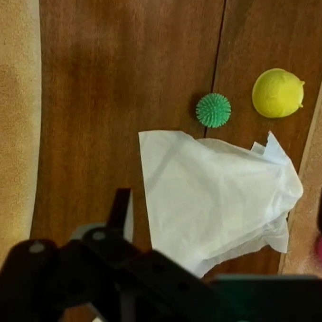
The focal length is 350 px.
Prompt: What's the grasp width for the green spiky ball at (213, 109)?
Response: Probably around 4.0 cm.

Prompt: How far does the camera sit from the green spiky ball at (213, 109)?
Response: Maybe 38.7 cm.

